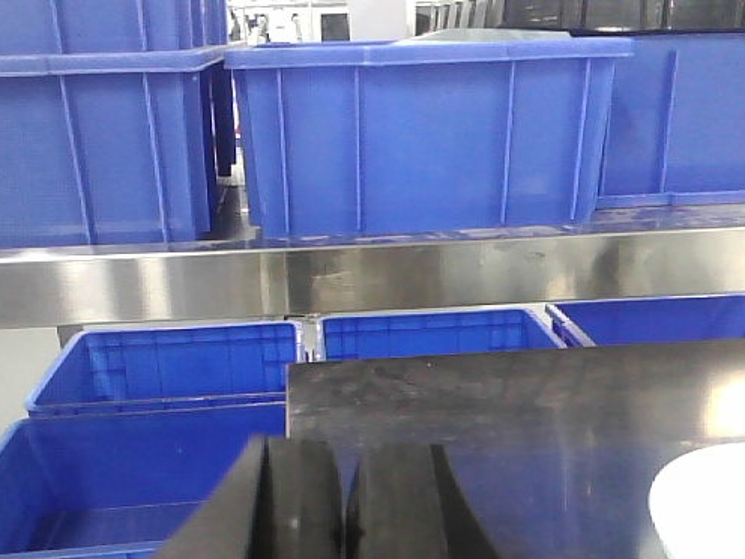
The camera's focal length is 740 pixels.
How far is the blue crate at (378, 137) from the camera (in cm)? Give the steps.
True size ≈ 32.0 cm
Edge pixels: (243, 142), (603, 130)
Size in pixels = √((603 − 243)² + (142 − 130)²) = 360 px
Depth = focal length × true size ÷ size in pixels = 740 × 32.0 ÷ 360 = 65.8 cm
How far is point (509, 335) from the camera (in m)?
1.406
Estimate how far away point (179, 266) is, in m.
0.620
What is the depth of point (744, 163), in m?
0.784
